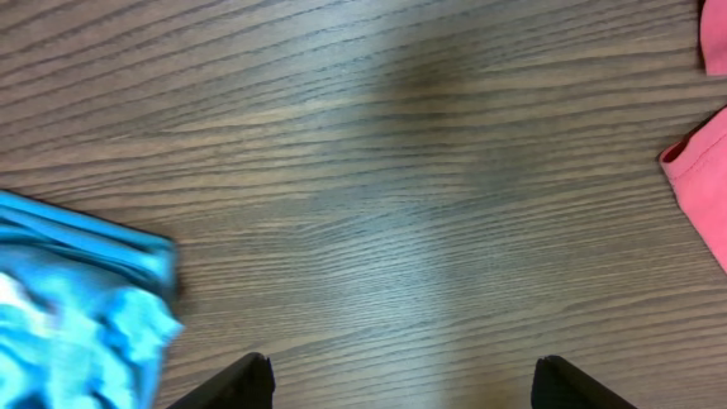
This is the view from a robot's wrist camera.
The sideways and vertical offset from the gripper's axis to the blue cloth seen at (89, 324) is 20.5 cm left and 9.8 cm down.
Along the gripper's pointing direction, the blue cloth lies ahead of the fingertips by 14.2 cm.
